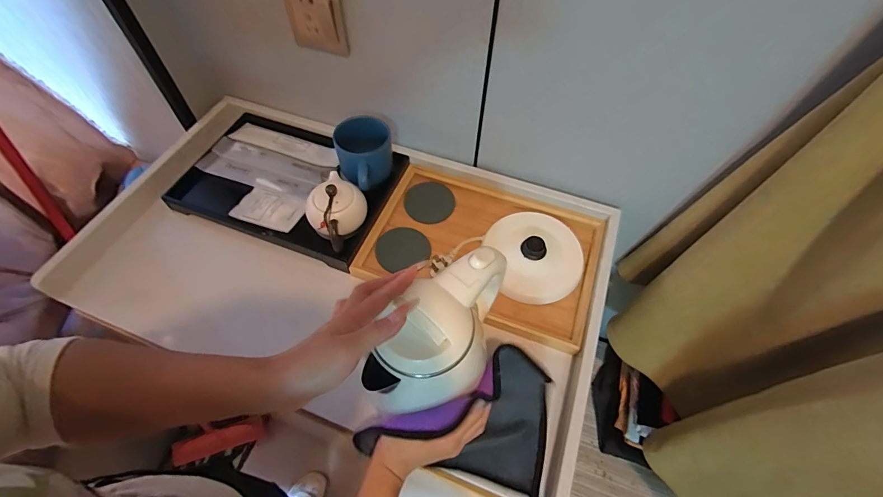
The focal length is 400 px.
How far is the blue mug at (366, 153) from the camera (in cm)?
61.5
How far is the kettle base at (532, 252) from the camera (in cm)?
58.9
